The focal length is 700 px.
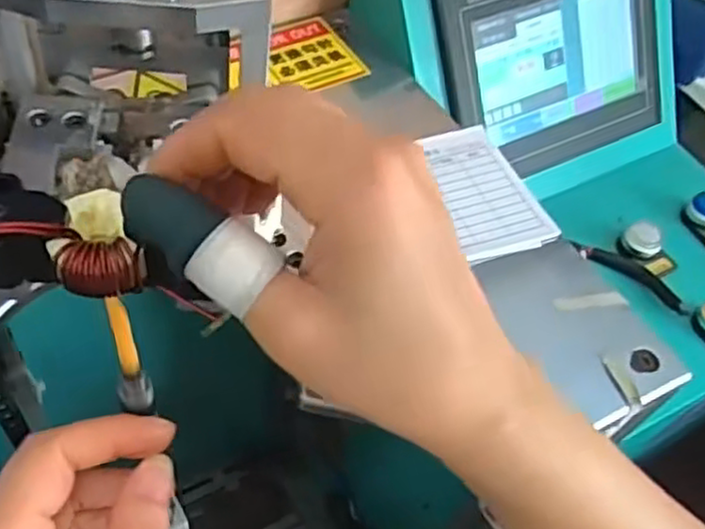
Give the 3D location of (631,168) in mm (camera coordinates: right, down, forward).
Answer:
(230, -72, 653)

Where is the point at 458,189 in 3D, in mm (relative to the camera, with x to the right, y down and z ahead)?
(62, -42, 464)

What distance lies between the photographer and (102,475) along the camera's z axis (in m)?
0.253

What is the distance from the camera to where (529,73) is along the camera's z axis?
582 millimetres

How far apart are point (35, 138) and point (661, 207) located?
1.638ft

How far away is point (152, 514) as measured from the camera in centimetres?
21.8

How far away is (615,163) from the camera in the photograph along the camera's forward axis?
644mm

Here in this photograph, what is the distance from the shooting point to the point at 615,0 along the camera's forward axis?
61.9 cm

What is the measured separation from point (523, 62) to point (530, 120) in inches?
1.63

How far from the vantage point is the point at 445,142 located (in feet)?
1.617

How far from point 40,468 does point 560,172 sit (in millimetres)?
501

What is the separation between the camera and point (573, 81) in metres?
0.609

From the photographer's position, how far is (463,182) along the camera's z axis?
1.537ft

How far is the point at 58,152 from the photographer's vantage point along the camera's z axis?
0.978ft

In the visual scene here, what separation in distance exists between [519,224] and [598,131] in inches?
8.48

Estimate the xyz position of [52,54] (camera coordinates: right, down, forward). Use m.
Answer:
(-0.138, -0.093, 0.329)
